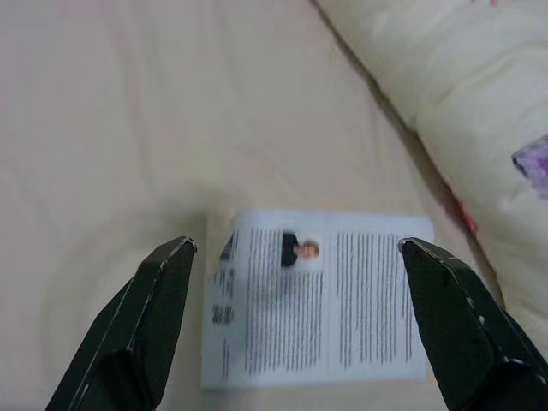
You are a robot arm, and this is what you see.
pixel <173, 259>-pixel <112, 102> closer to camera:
Pixel <173, 259>
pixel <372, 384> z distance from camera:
29 cm
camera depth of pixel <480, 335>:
7 cm
